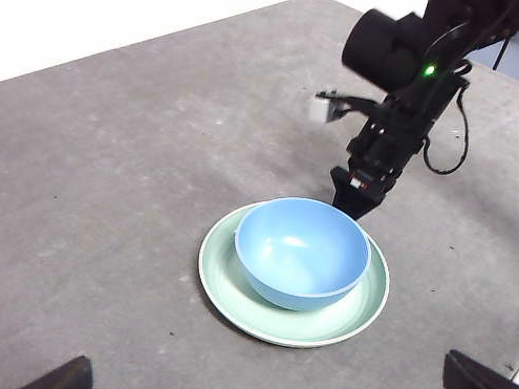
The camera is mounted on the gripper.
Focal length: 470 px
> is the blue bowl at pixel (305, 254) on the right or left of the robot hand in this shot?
Right.
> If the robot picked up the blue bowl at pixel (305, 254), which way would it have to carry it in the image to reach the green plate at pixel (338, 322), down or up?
Down.
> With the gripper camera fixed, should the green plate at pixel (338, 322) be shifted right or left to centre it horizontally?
Left.
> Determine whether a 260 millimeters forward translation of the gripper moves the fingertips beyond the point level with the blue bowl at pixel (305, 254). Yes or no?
No.
